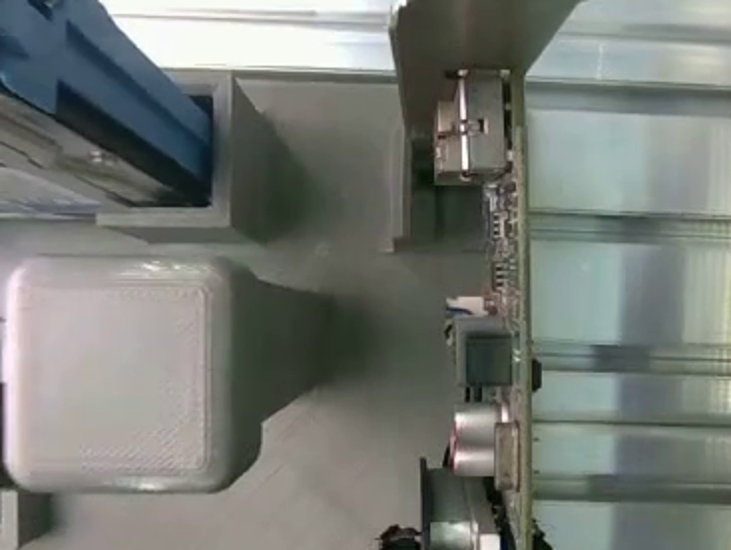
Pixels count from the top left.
Of the surface at (106, 395) and the surface at (682, 323), the lower depth value goes to the surface at (106, 395).
Along the camera's viewing axis, the surface at (82, 202) is 8 in out.
Looking through the camera, the grey support post at (439, 218) is about 9 in away.
